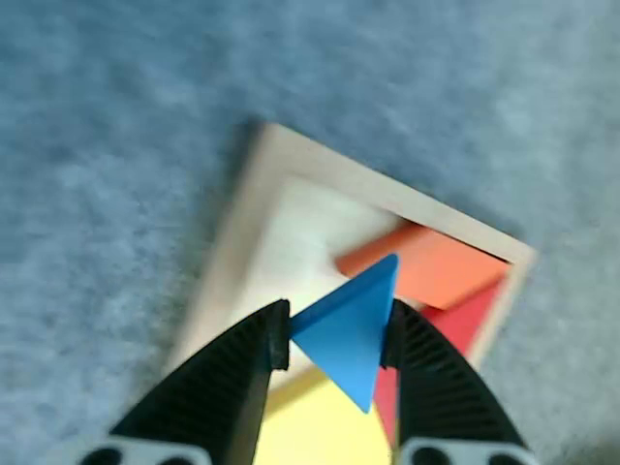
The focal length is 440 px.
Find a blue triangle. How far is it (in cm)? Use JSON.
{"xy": [339, 329], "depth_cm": 11.0}
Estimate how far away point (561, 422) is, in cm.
26.2
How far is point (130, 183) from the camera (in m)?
0.111
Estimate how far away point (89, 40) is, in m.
0.097
